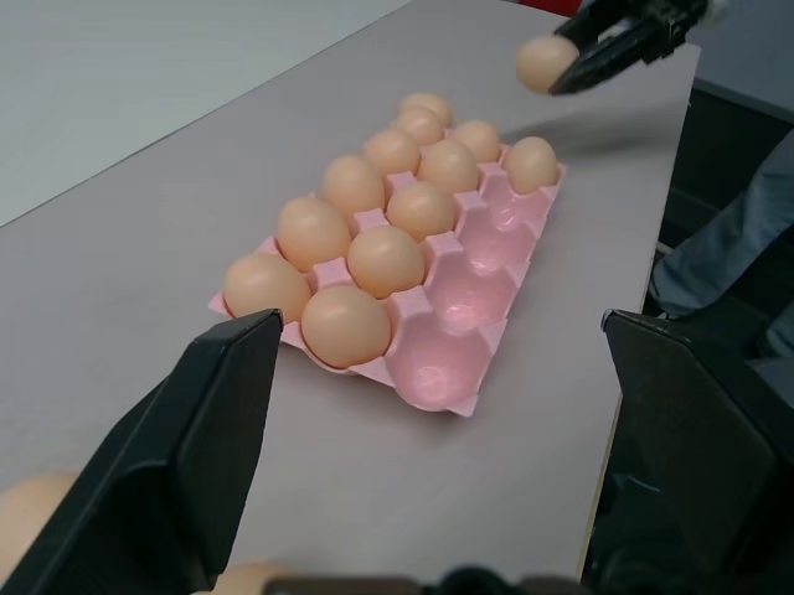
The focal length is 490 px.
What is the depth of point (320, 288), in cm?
23.8
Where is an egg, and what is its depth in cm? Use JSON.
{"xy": [345, 327], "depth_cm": 21.2}
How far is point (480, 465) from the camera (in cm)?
21.7
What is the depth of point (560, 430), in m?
0.23
